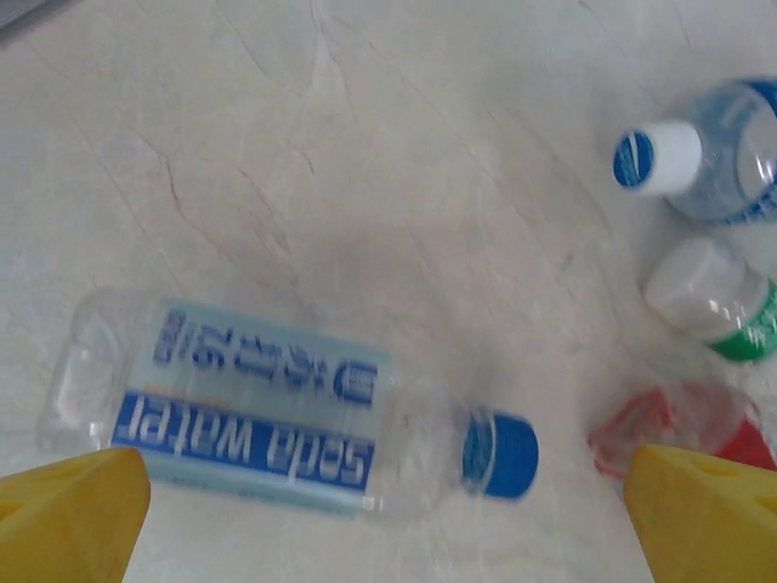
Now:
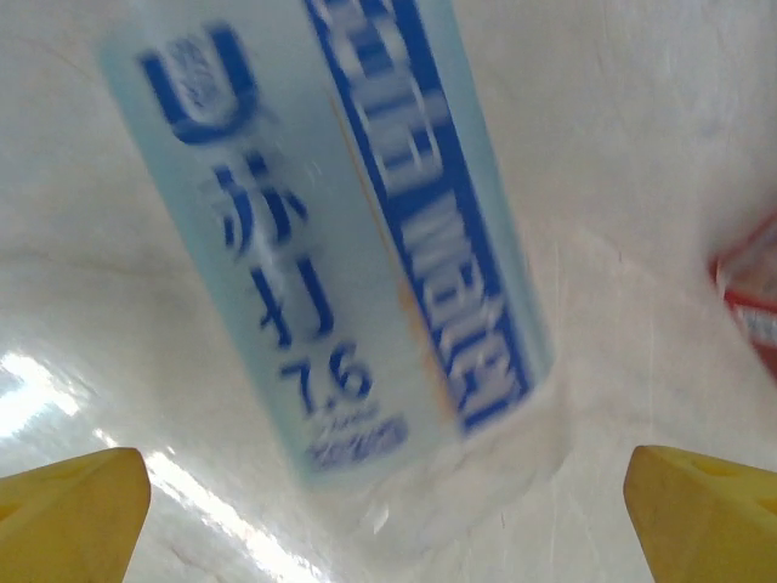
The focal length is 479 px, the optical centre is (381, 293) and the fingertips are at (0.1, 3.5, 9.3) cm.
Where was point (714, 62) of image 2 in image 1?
[568, 306]
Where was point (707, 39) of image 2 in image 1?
[561, 292]
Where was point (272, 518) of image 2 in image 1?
out of view
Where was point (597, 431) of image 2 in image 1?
[520, 575]
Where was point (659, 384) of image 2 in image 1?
[564, 534]
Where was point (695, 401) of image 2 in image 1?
[596, 548]
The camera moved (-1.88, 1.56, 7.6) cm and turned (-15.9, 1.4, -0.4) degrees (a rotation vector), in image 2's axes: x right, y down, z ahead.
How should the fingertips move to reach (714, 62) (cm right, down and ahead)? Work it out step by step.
In image 1: (568, 306)
Lens distortion: small
With the camera's turn undone = (568, 306) rotated by (15.9, -1.4, 0.4) degrees = (561, 172)
Parallax in x = 561 − 714 = -153 px
Pixels from centre = 561 − 381 = 180 px
Depth = (focal length × move right − pixels from centre × move ahead) ÷ parallax = (479 × (-1.88) − 180 × 7.6) ÷ (-153) = (-900.52 − 1368) ÷ (-153) = -2268.52 ÷ (-153) = 14.8 cm
Right of the camera = (x − centre x) × depth ÷ focal length = (714 − 381) × 14.8 ÷ 479 = 10.3 cm
Down from the camera = (y − centre y) × depth ÷ focal length = (62 − 293) × 14.8 ÷ 479 = -7.1 cm
Offset = (right, down, depth) − fingertips = (10.3, -7.1, 14.8) − (0.1, 3.5, 9.3) = (10.2, -10.6, 5.5) cm
Between the fingers? no
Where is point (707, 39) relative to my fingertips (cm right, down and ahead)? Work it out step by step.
In image 1: (561, 292)
Lens distortion: small
With the camera's turn undone = (561, 292) rotated by (15.9, -1.4, 0.4) degrees = (555, 157)
Parallax in x = 555 − 707 = -152 px
Pixels from centre = 555 − 381 = 174 px
Depth = (focal length × move right − pixels from centre × move ahead) ÷ parallax = (479 × (-1.88) − 174 × 7.6) ÷ (-152) = (-900.52 − 1322.4) ÷ (-152) = -2222.92 ÷ (-152) = 14.6 cm
Right of the camera ≈ 10.1 cm
Down from the camera ≈ -7.8 cm
Offset = (right, down, depth) − fingertips = (10.1, -7.8, 14.6) − (0.1, 3.5, 9.3) = (10.0, -11.3, 5.3) cm
Between the fingers? no
